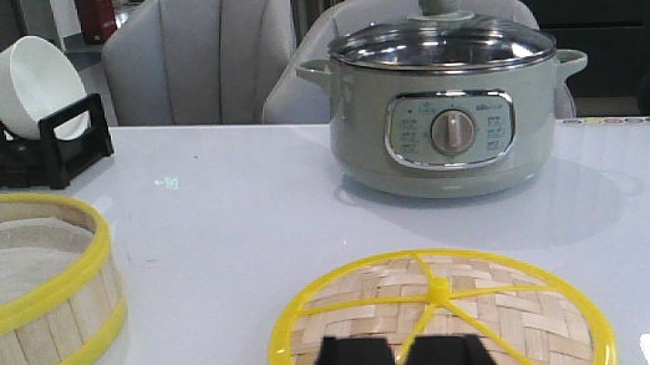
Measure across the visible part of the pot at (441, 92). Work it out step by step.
Actual span ~ 26.0 cm
Edges: (330, 43), (548, 156)
Span in pixels = sqrt((548 - 330)**2 + (156 - 43)**2) = 246 px
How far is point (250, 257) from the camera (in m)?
0.54
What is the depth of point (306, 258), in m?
0.53
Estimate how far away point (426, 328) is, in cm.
37.4
